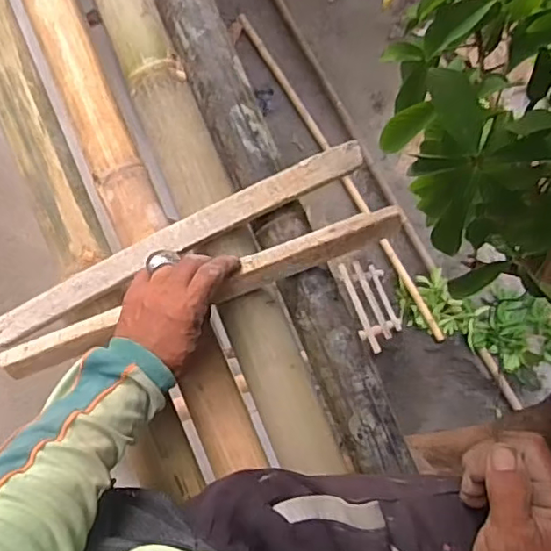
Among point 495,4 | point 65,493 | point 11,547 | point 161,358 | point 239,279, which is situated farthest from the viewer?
point 495,4

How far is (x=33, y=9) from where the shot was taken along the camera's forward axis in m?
0.651

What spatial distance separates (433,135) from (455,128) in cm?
38.5

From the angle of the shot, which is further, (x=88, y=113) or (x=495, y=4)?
(x=495, y=4)

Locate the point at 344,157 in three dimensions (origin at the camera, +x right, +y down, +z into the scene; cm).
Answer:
(6.8, -11.7, 59.2)

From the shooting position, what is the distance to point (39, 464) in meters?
0.403

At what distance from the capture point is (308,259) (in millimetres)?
576

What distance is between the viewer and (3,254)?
110.5 cm

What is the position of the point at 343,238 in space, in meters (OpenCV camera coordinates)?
(0.065, -0.036, 0.572)

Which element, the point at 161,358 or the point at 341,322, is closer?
the point at 161,358

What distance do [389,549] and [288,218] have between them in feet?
1.076

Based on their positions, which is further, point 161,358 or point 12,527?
point 161,358

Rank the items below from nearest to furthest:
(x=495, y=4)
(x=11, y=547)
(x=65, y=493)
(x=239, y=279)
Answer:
(x=11, y=547) → (x=65, y=493) → (x=239, y=279) → (x=495, y=4)

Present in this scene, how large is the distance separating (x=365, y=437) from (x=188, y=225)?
278mm

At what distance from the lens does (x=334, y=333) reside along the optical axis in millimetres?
596

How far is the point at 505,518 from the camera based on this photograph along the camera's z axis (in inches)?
14.41

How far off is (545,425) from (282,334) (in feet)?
1.925

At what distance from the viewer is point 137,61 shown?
63.9cm

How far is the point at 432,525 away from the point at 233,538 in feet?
0.486

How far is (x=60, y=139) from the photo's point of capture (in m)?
0.648

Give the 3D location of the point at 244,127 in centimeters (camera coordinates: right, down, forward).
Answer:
(-3.3, -15.5, 62.2)

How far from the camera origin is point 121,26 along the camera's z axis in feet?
2.098

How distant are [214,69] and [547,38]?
0.844m
